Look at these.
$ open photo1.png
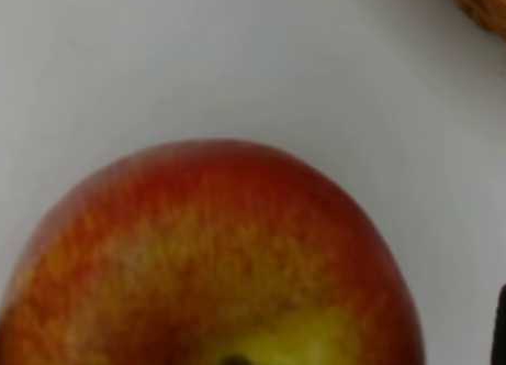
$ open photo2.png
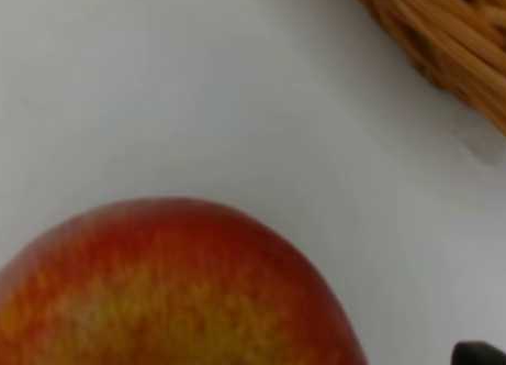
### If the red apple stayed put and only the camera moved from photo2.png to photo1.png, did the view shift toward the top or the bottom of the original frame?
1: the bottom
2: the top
1

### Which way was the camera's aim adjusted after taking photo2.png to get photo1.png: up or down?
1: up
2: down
2

